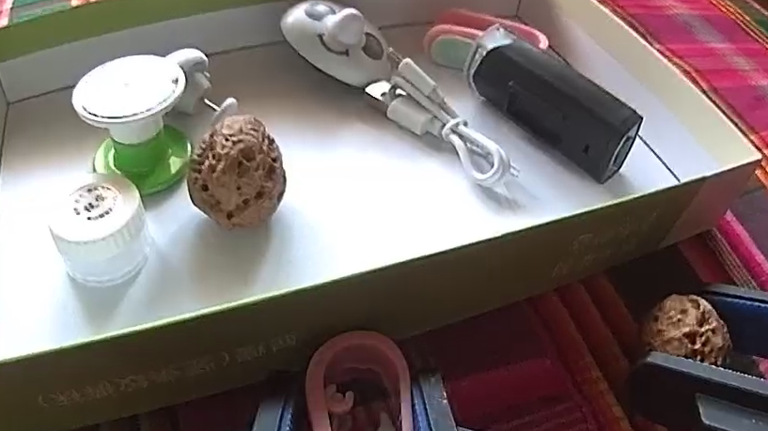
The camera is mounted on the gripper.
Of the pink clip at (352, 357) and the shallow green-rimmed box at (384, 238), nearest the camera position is the pink clip.
